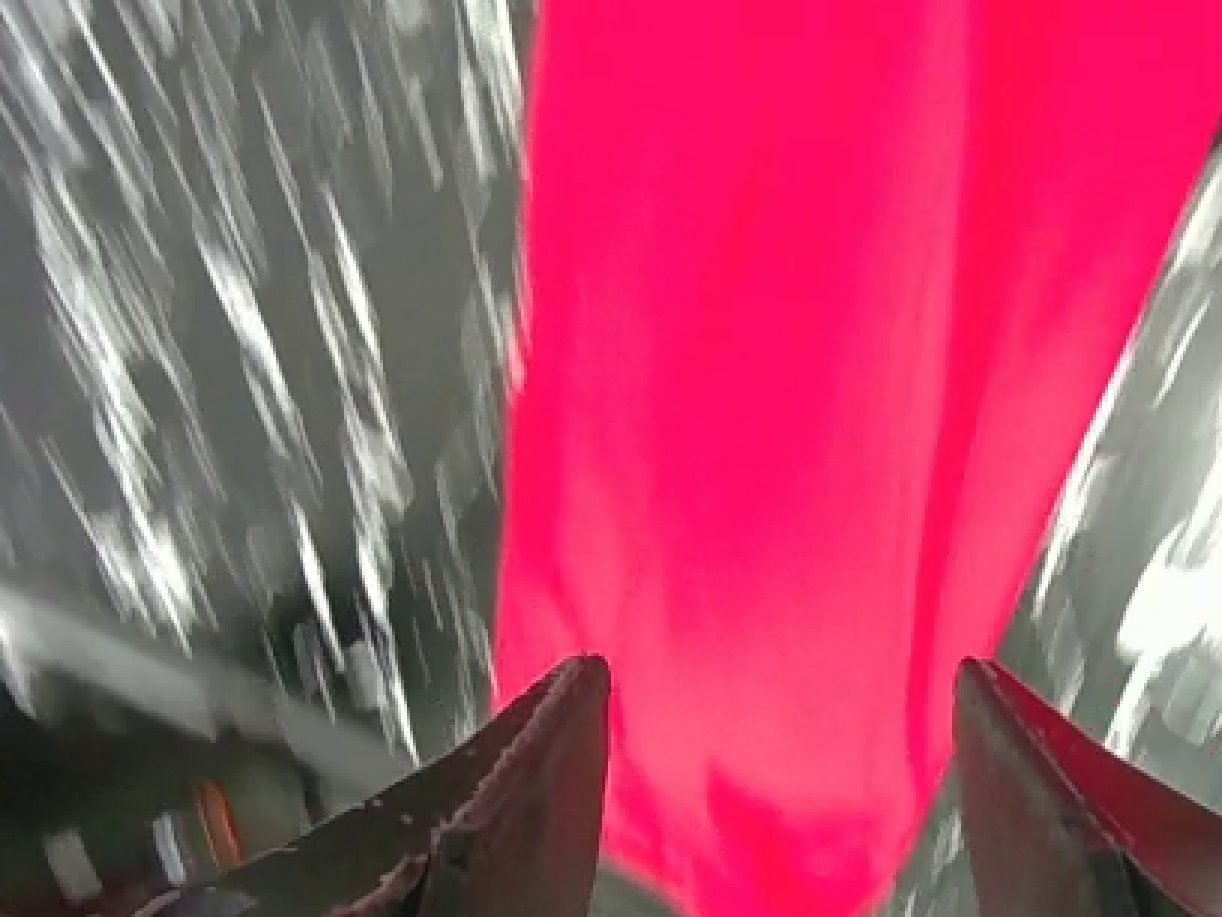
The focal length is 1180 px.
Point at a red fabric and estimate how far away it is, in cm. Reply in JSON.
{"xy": [888, 67], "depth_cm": 28.2}
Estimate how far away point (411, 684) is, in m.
0.484
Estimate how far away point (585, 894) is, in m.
0.134
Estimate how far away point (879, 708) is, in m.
0.371
